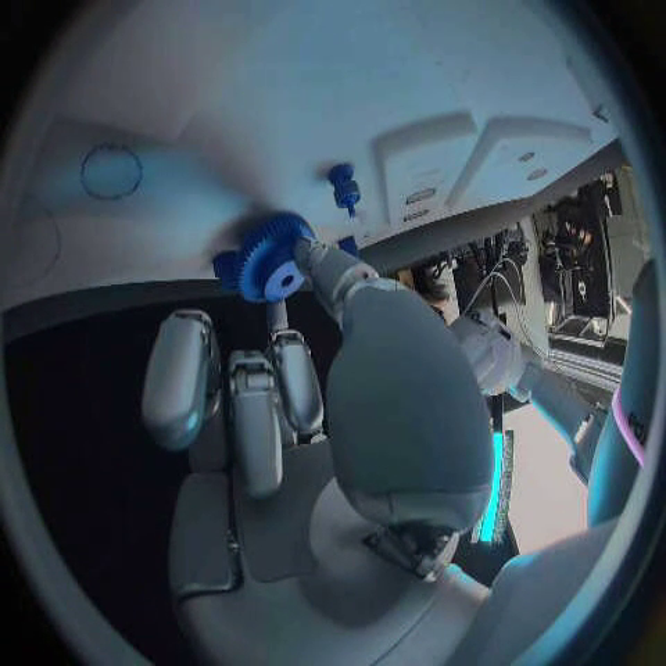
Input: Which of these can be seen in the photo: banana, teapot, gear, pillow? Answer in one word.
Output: Gear
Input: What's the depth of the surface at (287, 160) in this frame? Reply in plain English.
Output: The z-distance from the camera to the surface at (287, 160) is 68 millimeters.
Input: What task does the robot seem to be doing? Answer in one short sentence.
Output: The robot hand seems to be handling a toothed blue part.
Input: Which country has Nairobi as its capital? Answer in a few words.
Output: Kenya
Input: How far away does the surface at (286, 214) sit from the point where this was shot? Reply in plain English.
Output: Relative to the camera, the surface at (286, 214) sits at a depth of 111 millimeters.
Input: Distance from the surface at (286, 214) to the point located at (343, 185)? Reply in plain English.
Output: As the crow flies, the point located at (343, 185) to the surface at (286, 214) is 43 millimeters.
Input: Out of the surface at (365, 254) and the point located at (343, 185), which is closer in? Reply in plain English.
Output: Between the point located at (343, 185) and the surface at (365, 254), the nearer to the camera turns out to be the point located at (343, 185).
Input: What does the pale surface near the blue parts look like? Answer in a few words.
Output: A smooth white or light grey surface
